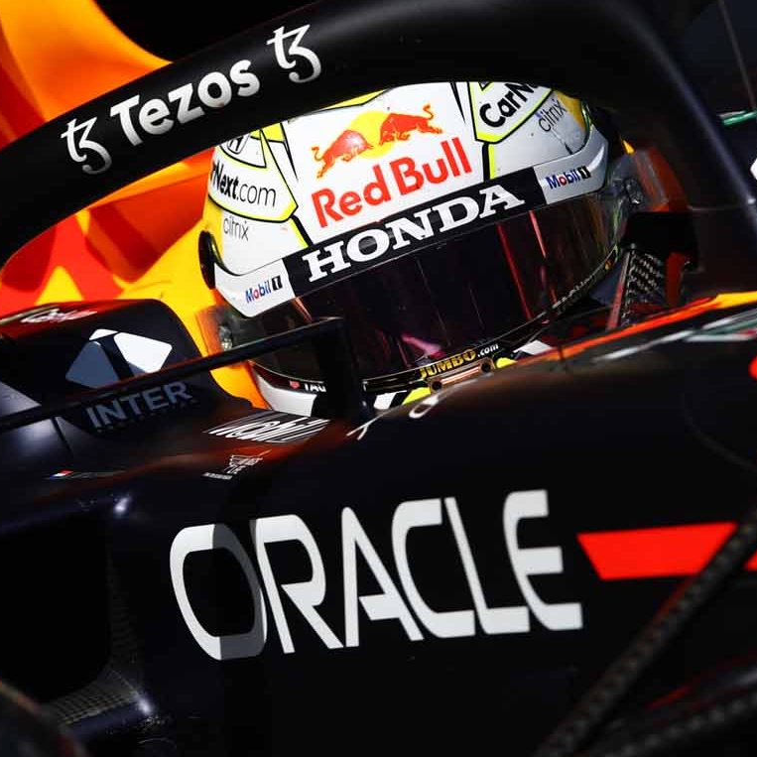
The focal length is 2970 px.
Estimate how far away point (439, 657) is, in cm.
150.4
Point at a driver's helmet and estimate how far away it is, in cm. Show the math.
Pixel: (409, 231)
Opposite edges: (210, 281), (634, 186)
Span in pixels = √((634 − 210)² + (281 − 186)²) = 435 px
True span ≈ 28.1 cm
Depth = focal length × true span ÷ span in pixels = 2970 × 28.1 ÷ 435 = 191.9 cm
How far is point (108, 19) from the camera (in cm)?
233.8
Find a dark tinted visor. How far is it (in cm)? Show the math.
Pixel: (446, 296)
Opposite edges: (260, 360), (611, 238)
Span in pixels = √((611 − 260)² + (360 − 238)²) = 372 px
True span ≈ 23.7 cm
Depth = focal length × true span ÷ span in pixels = 2970 × 23.7 ÷ 372 = 189.2 cm
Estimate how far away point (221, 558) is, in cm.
160.8
